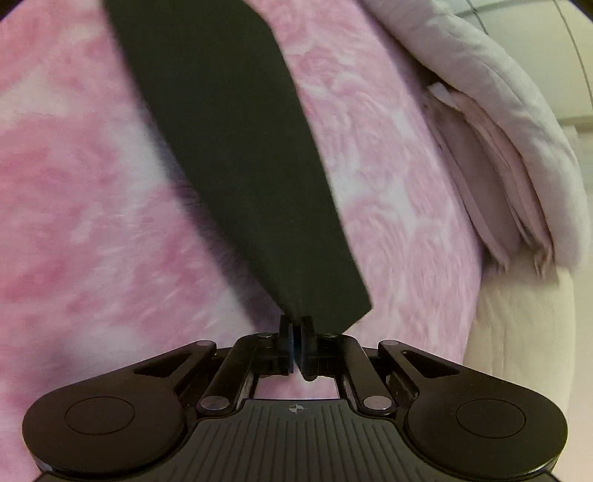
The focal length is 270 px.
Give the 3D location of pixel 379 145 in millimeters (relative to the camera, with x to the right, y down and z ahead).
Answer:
(90, -101, 245)

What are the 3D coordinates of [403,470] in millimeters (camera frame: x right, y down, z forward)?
(21, 39, 33)

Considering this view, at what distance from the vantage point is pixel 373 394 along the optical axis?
0.057 m

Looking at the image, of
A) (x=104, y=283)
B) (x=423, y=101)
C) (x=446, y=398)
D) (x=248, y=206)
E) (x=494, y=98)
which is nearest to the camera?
(x=446, y=398)

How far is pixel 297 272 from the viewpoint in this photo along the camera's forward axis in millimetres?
134

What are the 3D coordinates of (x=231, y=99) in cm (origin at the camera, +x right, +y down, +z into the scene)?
(-2.9, -7.7, 12.5)

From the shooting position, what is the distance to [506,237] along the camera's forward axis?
0.393 metres

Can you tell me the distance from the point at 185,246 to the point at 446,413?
115 mm

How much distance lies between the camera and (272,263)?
0.420ft

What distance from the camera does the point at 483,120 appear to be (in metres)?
0.302

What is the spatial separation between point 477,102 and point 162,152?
41.6cm

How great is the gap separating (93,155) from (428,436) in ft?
0.471

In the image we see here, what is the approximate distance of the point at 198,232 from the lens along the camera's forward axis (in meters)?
0.123

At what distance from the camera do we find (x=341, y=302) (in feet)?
0.491

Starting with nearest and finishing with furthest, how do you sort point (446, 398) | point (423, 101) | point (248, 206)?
point (446, 398) < point (248, 206) < point (423, 101)

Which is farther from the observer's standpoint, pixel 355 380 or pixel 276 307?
pixel 276 307

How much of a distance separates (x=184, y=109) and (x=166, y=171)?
0.031 m

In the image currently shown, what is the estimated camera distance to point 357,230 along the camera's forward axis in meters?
0.202

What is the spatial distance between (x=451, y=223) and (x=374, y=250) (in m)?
0.252

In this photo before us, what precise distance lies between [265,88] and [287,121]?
23 millimetres

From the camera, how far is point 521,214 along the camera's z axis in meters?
0.345

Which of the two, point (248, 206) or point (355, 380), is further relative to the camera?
point (248, 206)
